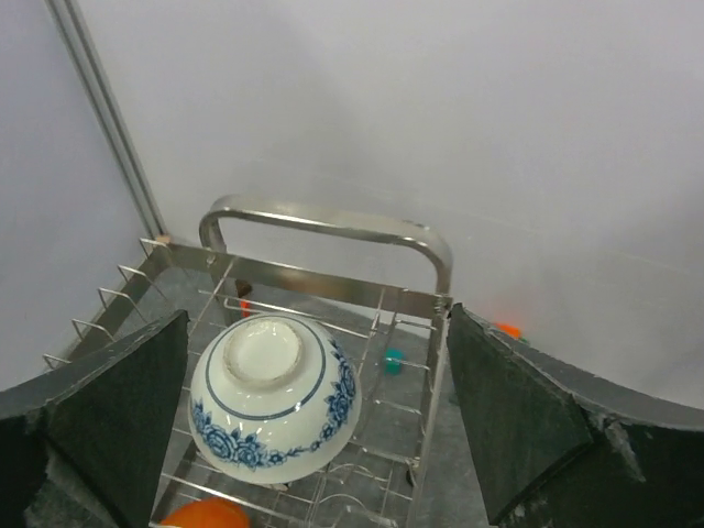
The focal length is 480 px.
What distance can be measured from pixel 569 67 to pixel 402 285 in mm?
399

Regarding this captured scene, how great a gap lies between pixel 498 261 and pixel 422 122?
0.709ft

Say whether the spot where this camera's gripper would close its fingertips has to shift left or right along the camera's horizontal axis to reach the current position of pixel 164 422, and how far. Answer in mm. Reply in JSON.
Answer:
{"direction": "left", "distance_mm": 38}

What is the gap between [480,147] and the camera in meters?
0.55

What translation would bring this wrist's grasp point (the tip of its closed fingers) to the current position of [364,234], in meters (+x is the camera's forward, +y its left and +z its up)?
(0.183, -0.019, 0.037)

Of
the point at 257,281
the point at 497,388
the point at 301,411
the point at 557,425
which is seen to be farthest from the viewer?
the point at 257,281

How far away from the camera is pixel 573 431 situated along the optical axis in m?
0.08

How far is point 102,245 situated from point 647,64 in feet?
2.77

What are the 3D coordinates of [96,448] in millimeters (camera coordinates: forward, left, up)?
(85, 48, -34)

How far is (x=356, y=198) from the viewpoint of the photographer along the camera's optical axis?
26.81 inches

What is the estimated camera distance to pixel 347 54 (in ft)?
1.77

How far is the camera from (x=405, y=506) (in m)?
0.59

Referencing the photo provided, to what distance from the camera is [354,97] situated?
57.1 centimetres

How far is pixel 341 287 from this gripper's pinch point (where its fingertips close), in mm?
231

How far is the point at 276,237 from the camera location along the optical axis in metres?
0.82

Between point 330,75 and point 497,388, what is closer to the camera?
point 497,388

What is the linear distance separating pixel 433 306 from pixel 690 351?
0.45 meters

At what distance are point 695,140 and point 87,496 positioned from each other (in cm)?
53.8

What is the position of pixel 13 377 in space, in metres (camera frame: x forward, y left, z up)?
(0.752, 0.564, -0.190)

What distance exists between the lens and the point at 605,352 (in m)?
0.68

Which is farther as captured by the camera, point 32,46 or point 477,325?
point 32,46

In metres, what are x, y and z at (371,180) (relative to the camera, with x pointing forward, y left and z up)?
(0.647, -0.025, 0.112)

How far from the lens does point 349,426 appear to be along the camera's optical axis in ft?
0.99

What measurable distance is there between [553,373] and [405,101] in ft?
1.64

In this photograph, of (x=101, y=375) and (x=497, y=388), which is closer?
(x=101, y=375)

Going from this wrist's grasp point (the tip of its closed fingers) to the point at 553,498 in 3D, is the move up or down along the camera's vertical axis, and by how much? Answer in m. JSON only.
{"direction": "down", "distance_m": 0.023}

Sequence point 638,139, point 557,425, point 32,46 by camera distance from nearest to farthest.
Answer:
1. point 557,425
2. point 638,139
3. point 32,46
